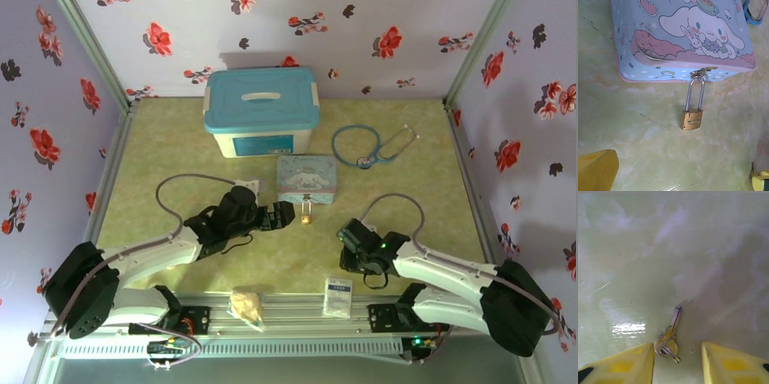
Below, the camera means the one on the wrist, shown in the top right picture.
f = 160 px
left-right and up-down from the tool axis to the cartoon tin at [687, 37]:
Left by 1.1 centimeters, up by 4.7 centimeters.
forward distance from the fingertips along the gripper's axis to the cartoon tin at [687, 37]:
10.3 centimeters.
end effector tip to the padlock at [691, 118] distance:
11.7 centimeters.
